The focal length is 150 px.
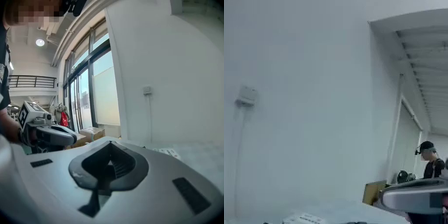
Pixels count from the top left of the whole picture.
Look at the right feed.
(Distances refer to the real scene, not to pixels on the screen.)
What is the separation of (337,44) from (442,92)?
2.466 m

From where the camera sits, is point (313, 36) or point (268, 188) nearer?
point (268, 188)

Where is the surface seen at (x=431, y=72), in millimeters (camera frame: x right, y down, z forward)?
(1518, -722, 2189)

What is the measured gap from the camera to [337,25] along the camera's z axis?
3.627 ft

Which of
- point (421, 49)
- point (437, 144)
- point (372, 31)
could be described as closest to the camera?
point (372, 31)

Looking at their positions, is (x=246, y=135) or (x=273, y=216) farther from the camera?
(x=246, y=135)

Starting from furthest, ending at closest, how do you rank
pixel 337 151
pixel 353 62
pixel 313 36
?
pixel 353 62, pixel 337 151, pixel 313 36

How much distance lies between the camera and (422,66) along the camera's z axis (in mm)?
2157

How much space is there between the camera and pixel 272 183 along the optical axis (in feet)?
2.306

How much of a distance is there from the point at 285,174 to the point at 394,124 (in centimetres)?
174.9

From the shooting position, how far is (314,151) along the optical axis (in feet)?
3.085

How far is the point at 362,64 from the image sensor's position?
1383 millimetres

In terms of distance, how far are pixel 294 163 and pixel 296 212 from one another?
32.1cm

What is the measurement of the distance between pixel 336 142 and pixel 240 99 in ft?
2.357

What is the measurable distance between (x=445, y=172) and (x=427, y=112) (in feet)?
13.238

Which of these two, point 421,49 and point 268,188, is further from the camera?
point 421,49

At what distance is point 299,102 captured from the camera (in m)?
0.869

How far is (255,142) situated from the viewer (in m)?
0.665

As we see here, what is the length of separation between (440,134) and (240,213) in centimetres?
516.3

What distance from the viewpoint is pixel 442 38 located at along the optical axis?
1540 mm

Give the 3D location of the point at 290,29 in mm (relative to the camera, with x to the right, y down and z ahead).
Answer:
(-254, -469, 816)

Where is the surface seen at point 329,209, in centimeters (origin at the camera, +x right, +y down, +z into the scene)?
(-4.2, 48.2, 62.6)

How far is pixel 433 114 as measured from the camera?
3504 mm
